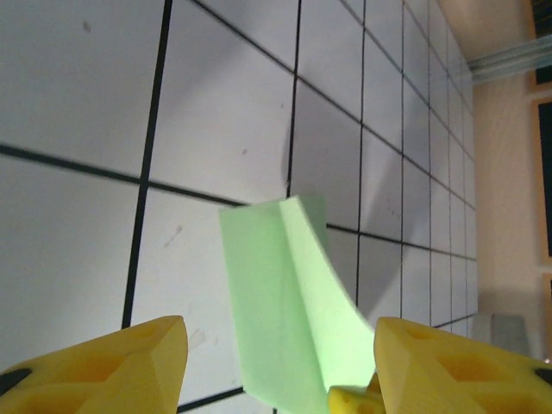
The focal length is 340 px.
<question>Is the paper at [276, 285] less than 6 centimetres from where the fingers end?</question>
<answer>No.</answer>
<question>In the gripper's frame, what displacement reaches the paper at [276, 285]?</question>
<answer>Left 0.1 centimetres / down 6.3 centimetres / forward 9.9 centimetres.</answer>
